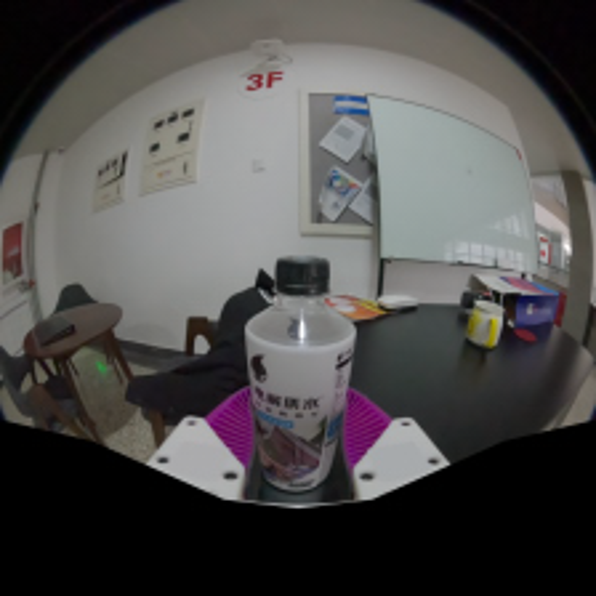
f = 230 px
The range from the camera to the spot at (x=288, y=291) is 11 centimetres.
The depth of the spot at (x=450, y=450) is 16 centimetres.
Out of the spot at (x=227, y=432) and the spot at (x=461, y=227), closest to the camera is the spot at (x=227, y=432).
The distance between the lens and the spot at (x=397, y=440) is 8 centimetres.
Along the camera's viewing axis, the spot at (x=344, y=184) is 125 centimetres out.
The distance from the camera to the spot at (x=328, y=222) is 132 centimetres.
A straight line from the spot at (x=227, y=432) to the spot at (x=344, y=184) would be 140 centimetres long.
